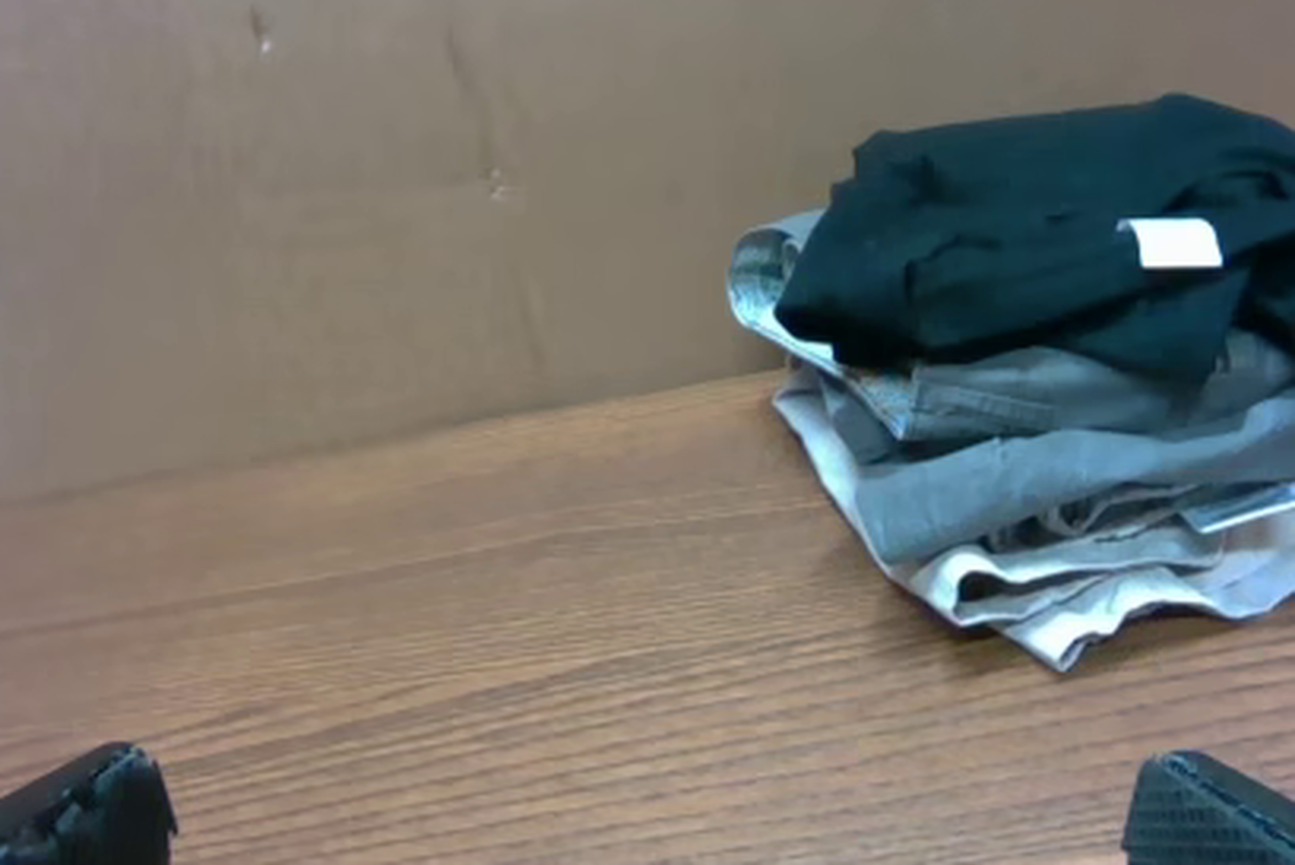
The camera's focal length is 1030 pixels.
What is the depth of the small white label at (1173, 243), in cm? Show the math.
Physical size ~ 2.7 cm
Edges: (1138, 243), (1217, 243)
Size in pixels = 1217 - 1138 = 79 px
Distance = focal length * physical size / size in pixels = 1030 * 2.7 / 79 = 35.2 cm
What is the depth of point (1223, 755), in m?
0.31
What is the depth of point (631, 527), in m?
0.50
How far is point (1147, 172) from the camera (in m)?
0.42
